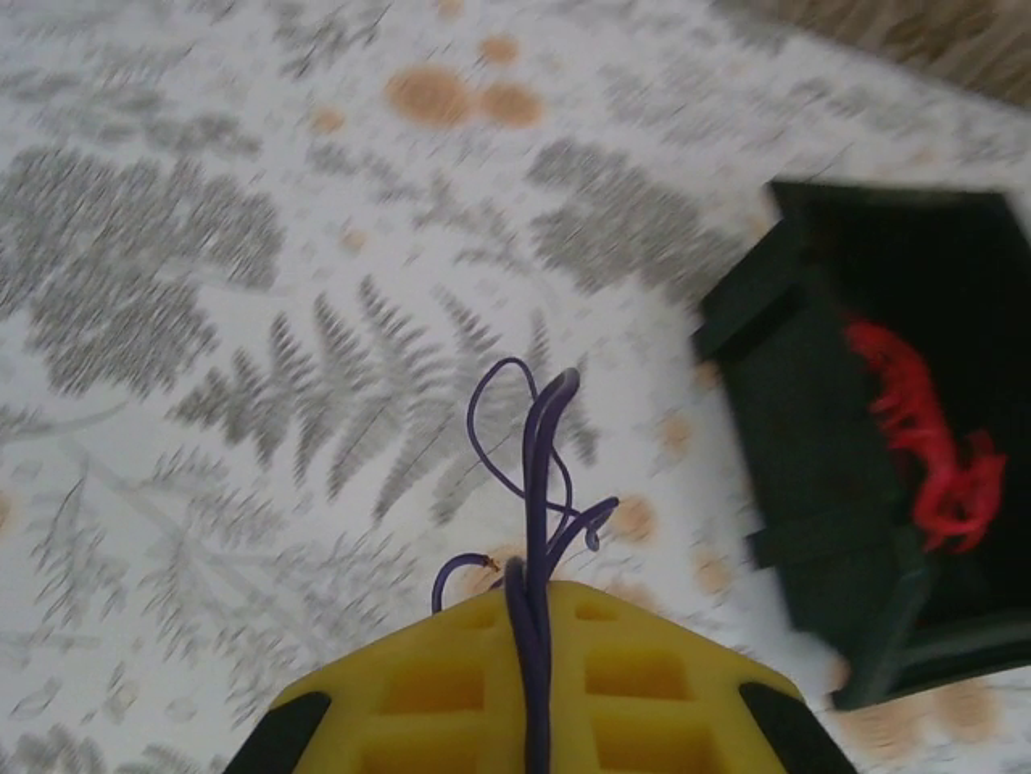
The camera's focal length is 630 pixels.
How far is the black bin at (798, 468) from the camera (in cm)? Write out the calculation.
Physical size ≈ 18.3 cm
Opposite edges: (861, 186), (861, 707)
Size in the image = 707 − 186 = 521 px
Distance from the camera = focal length × physical size ÷ size in the image = 630 × 18.3 ÷ 521 = 22.1 cm
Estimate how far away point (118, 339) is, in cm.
22.5
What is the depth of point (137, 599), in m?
0.20
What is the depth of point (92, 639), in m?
0.19
